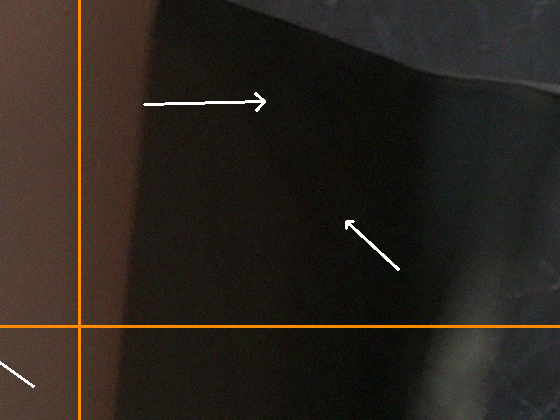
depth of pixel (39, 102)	6.7 inches.
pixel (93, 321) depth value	7.3 inches.
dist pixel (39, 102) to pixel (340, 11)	3.2 inches.
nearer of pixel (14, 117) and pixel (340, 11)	Pixel (14, 117).
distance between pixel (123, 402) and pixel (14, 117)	2.7 inches.
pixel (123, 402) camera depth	7.3 inches.
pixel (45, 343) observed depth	7.1 inches.
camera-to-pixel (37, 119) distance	6.7 inches.
